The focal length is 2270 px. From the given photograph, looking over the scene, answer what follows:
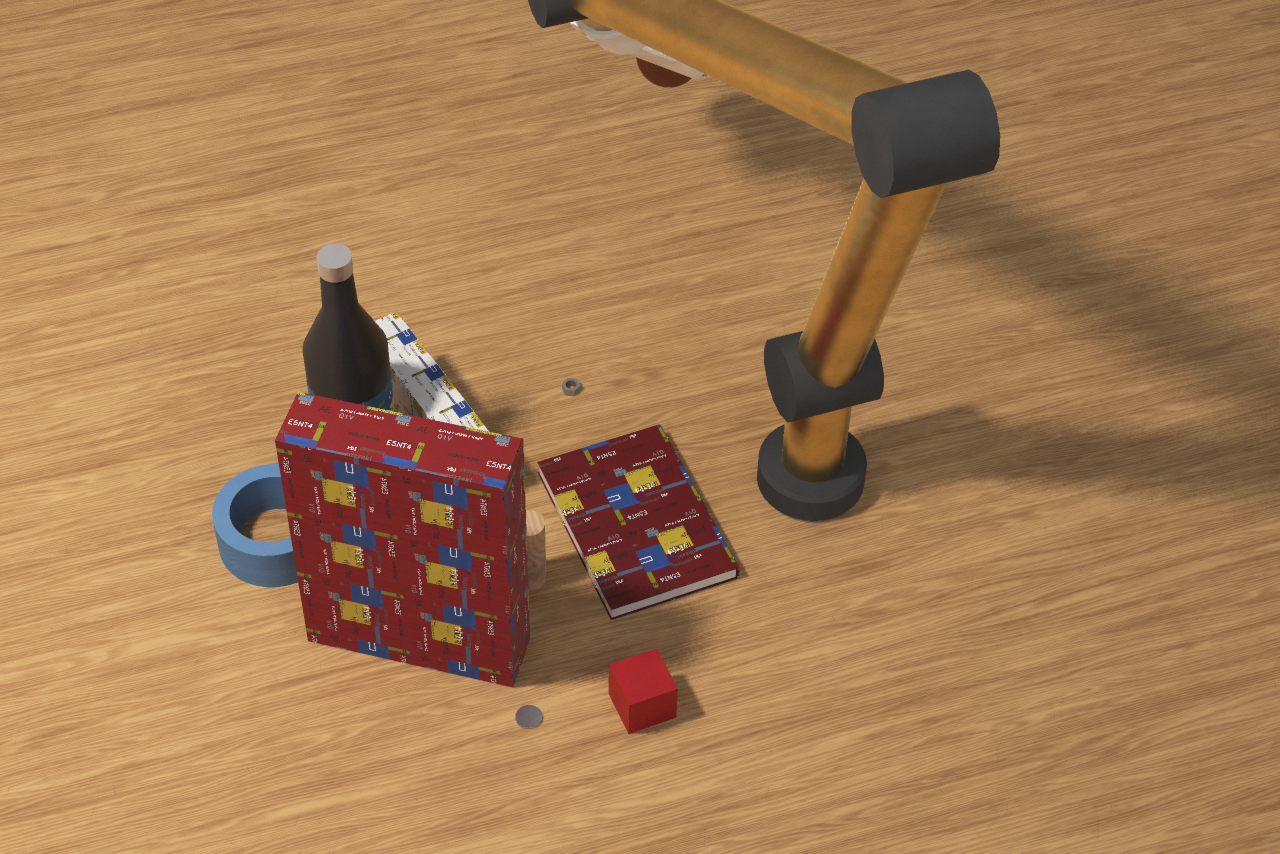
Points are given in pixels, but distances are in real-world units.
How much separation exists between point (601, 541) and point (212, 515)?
35.7 cm

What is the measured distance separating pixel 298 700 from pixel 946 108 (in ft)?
2.591

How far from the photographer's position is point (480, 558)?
187.9cm

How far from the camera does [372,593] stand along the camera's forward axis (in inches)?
77.12

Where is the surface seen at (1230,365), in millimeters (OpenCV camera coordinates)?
(593, -62, 2280)

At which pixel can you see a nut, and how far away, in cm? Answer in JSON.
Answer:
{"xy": [571, 390], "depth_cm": 223.2}

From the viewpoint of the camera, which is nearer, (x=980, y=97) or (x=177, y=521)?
(x=980, y=97)

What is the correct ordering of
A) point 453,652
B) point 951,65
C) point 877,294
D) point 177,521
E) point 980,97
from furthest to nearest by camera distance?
point 951,65 > point 177,521 > point 453,652 > point 877,294 > point 980,97

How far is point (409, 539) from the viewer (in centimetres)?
188.4

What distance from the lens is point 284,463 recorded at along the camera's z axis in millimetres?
1849

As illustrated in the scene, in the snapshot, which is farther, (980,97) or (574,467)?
(574,467)

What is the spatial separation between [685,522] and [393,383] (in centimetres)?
30.6

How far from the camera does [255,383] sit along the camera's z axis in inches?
88.28

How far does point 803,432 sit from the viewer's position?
6.819 feet

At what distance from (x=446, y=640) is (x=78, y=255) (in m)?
0.662

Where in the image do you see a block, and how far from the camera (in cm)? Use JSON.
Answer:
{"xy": [642, 691], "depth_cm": 196.1}

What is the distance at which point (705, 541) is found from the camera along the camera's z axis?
6.902ft

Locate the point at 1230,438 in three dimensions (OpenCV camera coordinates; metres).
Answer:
(0.577, 0.011, 2.217)

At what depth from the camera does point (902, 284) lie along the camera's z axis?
7.693 ft
